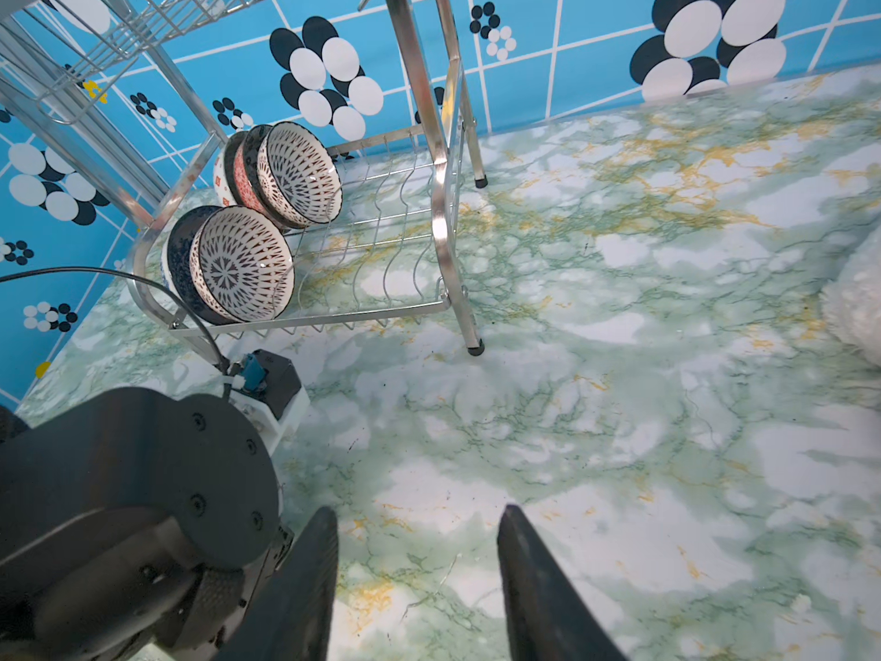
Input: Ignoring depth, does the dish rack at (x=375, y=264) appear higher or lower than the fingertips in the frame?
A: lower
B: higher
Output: B
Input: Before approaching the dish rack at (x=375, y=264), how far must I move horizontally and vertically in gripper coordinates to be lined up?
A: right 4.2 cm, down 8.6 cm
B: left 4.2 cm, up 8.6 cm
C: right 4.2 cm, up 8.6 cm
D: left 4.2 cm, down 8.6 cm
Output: D
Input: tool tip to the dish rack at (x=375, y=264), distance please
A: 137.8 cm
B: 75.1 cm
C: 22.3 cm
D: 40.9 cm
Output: D
